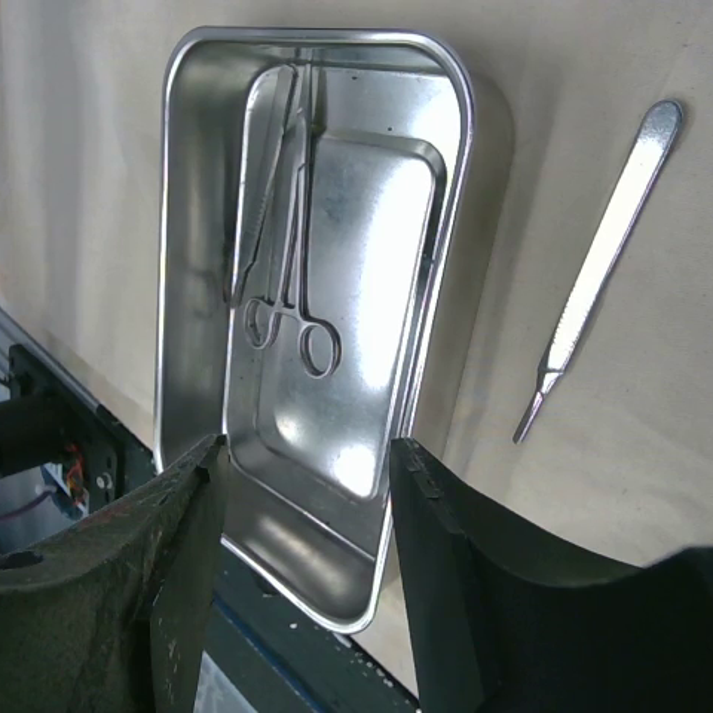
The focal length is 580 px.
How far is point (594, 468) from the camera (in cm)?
20.8
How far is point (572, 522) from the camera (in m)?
0.22
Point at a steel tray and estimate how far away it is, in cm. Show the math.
Pixel: (403, 144)
Edges: (323, 624), (340, 31)
Size in pixels = sqrt((340 - 323)**2 + (624 - 31)**2) = 593 px
True size ~ 23.8 cm
Depth = focal length * true size / size in pixels = 580 * 23.8 / 593 = 23.3 cm
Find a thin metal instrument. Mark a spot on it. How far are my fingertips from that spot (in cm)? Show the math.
Where the fingertips would meet: at (310, 440), depth ~ 14.9 cm
Thin metal instrument: at (663, 119), depth ~ 17.2 cm
Ahead = object depth - fingertip depth = 17.2 - 14.9 = 2.3 cm
Right of the fingertips ~ 10.5 cm
Down from the fingertips ~ -9.2 cm
Total distance = sqrt(ahead**2 + right**2 + down**2) = sqrt(2.3**2 + 10.5**2 + (-9.2)**2) = 14.1 cm
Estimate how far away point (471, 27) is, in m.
0.20
